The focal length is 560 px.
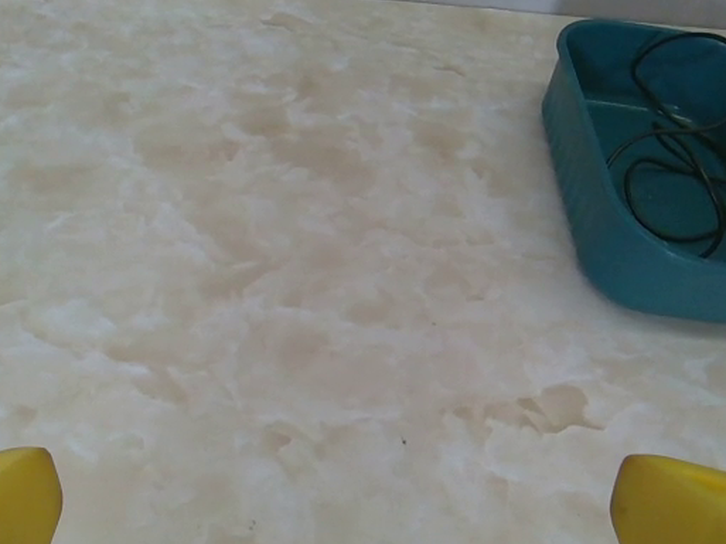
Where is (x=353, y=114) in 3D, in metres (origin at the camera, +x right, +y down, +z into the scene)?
(-0.008, -0.121, 0.429)

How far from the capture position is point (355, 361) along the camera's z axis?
0.982 feet

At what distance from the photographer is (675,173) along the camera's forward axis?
1.428 ft

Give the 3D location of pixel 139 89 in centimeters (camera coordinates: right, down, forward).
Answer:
(-16.9, -13.8, 41.2)

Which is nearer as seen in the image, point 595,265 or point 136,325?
point 136,325

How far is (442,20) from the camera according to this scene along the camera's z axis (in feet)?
1.76

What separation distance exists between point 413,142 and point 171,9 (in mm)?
258

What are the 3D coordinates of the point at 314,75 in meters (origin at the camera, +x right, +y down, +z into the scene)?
(-0.039, -0.159, 0.452)

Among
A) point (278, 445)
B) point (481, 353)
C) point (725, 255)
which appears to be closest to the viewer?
point (278, 445)

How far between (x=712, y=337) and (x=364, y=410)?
22.2cm

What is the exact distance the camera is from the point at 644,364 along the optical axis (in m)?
0.33

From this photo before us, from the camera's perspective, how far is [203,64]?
442mm

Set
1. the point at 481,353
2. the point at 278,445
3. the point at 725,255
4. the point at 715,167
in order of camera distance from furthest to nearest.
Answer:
the point at 715,167 → the point at 725,255 → the point at 481,353 → the point at 278,445

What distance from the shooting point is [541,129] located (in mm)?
450

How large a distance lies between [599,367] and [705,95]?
280 millimetres

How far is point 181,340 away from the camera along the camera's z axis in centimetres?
29.1

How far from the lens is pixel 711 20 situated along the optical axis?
0.60 metres

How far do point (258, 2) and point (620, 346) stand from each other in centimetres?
42.4

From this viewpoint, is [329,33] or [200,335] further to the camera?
[329,33]

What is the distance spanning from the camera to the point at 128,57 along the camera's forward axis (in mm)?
435

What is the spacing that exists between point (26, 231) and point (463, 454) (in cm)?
27.7

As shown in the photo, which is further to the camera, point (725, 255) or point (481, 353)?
point (725, 255)

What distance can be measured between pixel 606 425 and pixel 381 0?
1.435 feet
